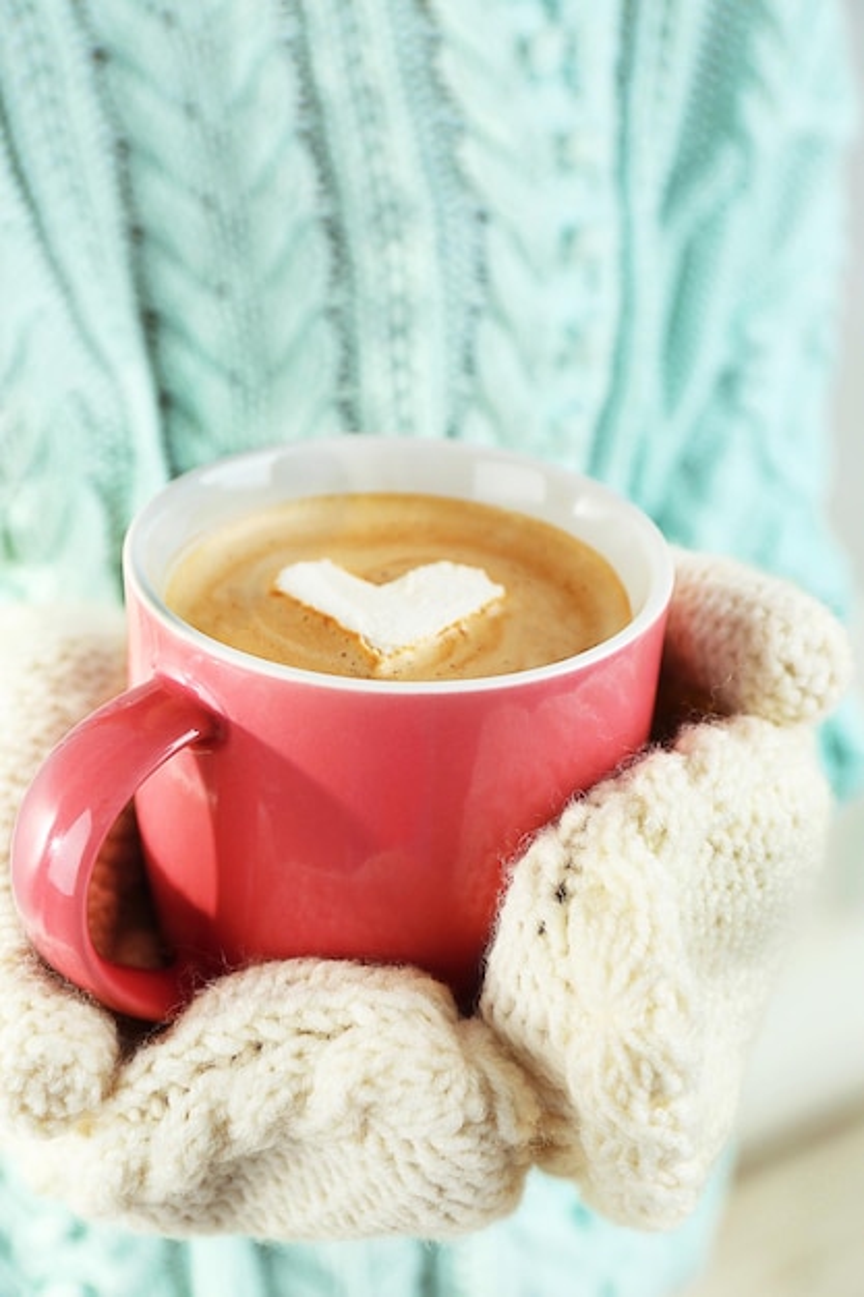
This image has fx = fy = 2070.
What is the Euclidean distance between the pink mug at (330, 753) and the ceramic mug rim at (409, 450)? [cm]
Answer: Estimated: 8.0 centimeters.
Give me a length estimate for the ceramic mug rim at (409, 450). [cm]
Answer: It measures roughly 9.3 centimeters.
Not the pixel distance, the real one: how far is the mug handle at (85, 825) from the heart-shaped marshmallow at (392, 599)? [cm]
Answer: About 6.7 centimeters apart.
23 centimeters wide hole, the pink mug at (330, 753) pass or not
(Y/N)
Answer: Y.
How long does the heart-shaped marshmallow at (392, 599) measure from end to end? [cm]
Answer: 3.7 centimeters end to end.
